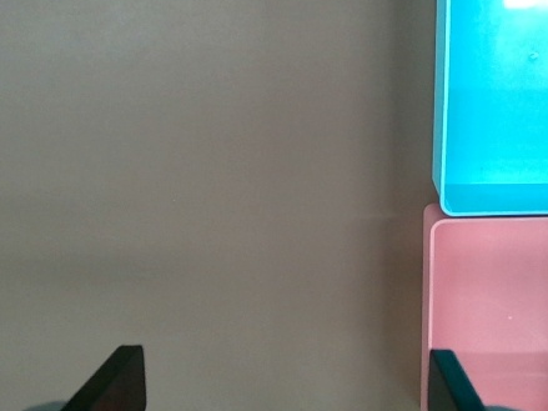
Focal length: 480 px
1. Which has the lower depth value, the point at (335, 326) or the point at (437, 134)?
The point at (437, 134).
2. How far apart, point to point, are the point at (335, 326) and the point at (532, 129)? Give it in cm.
Approximately 34.8cm.
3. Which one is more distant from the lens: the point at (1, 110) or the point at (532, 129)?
The point at (1, 110).
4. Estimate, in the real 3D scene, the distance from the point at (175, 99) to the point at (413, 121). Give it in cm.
Approximately 28.5cm.
